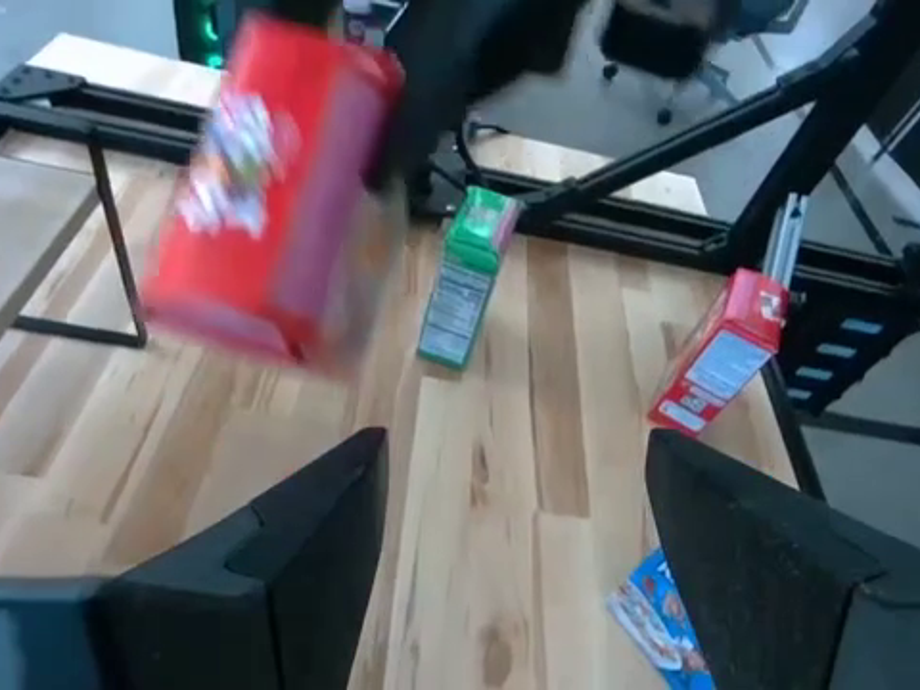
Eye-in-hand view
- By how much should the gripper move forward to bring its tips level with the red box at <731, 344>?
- 31.4 centimeters.
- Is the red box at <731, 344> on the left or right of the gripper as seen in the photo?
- Right.
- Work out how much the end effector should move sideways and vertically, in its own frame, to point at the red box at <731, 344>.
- 17.2 centimeters to the right, 8.9 centimeters down.
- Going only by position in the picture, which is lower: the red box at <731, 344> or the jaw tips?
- The jaw tips.
